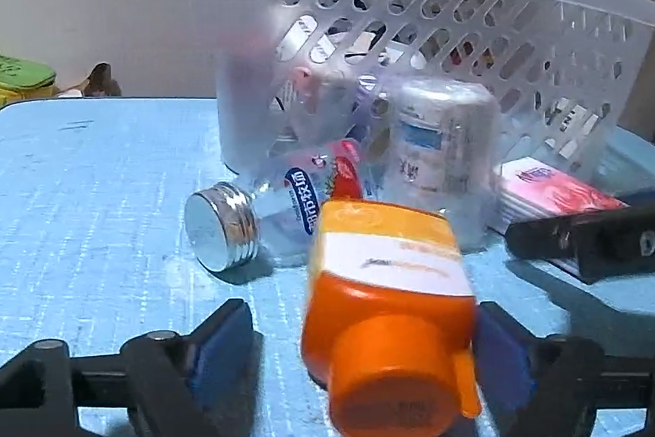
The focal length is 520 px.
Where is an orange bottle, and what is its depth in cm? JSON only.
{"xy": [389, 320], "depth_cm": 12.2}
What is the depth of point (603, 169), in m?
0.362
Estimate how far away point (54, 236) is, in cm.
19.4
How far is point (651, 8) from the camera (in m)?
0.244
